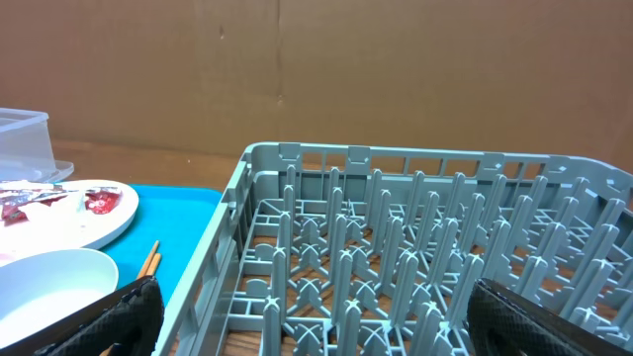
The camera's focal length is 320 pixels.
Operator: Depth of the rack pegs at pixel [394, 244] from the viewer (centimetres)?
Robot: It's 30.3 cm away.
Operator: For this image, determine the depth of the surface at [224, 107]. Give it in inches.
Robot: It's about 24.1 in away.
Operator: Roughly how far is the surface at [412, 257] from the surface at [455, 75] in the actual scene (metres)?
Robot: About 0.404 m, straight-line.
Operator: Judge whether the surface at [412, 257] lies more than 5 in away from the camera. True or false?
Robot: true
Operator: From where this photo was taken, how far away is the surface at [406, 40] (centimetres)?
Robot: Maybe 52.2 cm.
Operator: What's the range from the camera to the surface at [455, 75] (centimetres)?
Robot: It's roughly 53.6 cm from the lens.
